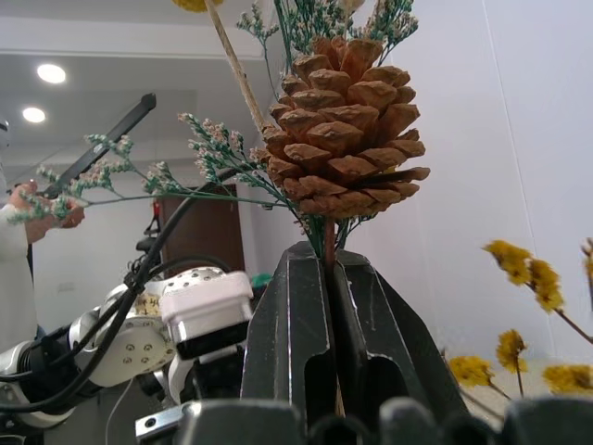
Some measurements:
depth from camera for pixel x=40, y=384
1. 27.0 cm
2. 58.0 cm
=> 1
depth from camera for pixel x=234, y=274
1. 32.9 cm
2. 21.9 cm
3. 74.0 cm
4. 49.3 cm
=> 2
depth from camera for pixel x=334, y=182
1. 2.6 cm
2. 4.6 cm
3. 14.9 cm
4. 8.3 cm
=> 4
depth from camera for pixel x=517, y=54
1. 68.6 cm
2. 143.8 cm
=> 1
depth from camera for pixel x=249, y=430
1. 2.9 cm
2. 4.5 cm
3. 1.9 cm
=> 2
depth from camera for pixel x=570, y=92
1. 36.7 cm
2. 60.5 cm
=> 2
